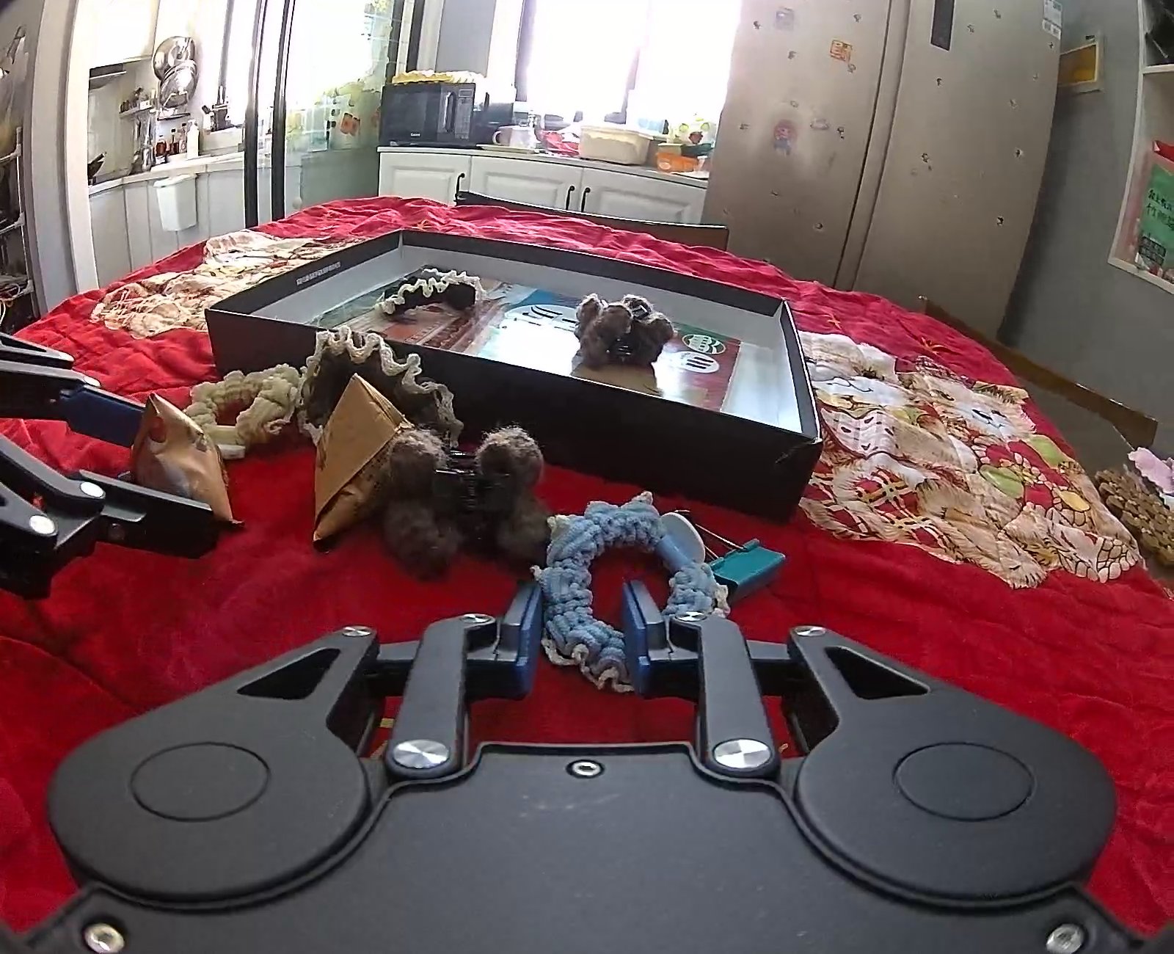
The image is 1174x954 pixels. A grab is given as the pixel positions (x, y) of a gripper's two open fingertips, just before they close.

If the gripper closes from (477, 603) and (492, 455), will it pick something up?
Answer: Yes

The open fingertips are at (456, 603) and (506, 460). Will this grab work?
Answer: Yes

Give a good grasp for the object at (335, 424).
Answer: [[302, 539], [544, 489]]

